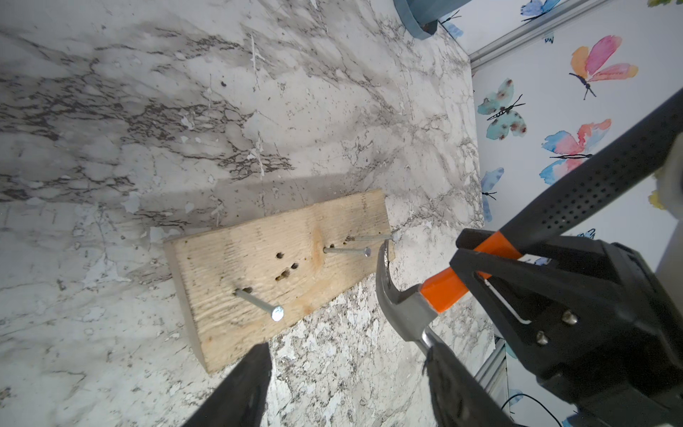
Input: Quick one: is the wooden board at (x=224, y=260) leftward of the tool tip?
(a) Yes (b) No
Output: a
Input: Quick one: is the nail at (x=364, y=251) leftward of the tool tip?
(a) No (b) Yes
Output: a
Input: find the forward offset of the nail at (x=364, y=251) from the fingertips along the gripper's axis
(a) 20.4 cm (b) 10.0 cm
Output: b
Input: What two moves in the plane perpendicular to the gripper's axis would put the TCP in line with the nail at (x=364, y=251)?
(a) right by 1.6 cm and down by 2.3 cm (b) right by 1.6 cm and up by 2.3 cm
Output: a
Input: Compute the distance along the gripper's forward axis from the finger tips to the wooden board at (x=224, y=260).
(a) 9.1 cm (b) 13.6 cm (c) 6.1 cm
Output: c
